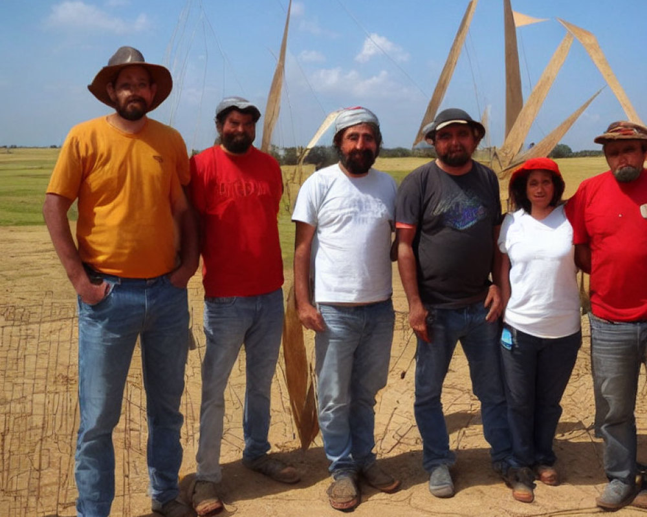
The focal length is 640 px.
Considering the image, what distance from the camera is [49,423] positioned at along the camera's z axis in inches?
176

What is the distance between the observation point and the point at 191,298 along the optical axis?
7848 mm

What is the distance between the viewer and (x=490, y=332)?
3.26 m

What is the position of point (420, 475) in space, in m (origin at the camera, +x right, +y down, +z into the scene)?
(0.55, 1.23, 3.64)

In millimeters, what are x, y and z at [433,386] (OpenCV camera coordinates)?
(562, 654, 3303)

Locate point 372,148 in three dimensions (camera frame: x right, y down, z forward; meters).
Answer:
(0.24, -0.54, 3.15)

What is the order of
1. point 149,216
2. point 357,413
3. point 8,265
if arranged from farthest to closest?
point 8,265 → point 357,413 → point 149,216

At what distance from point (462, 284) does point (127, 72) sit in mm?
1845

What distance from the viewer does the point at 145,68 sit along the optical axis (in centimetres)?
292

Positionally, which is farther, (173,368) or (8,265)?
(8,265)

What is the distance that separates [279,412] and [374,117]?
2.59m

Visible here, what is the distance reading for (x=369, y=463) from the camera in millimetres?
3455

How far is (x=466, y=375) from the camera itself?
546 cm

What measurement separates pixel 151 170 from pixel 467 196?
149 centimetres

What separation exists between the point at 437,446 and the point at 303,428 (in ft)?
2.97

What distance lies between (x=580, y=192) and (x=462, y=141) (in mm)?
627

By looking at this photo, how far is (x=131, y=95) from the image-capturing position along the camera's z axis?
2.83m

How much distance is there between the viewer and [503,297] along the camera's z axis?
10.7ft

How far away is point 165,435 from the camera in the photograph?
3186 millimetres

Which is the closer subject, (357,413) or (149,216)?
(149,216)

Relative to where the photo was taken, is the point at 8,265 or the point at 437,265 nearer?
the point at 437,265

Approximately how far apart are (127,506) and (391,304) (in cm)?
177

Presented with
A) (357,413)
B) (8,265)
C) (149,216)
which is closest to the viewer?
(149,216)
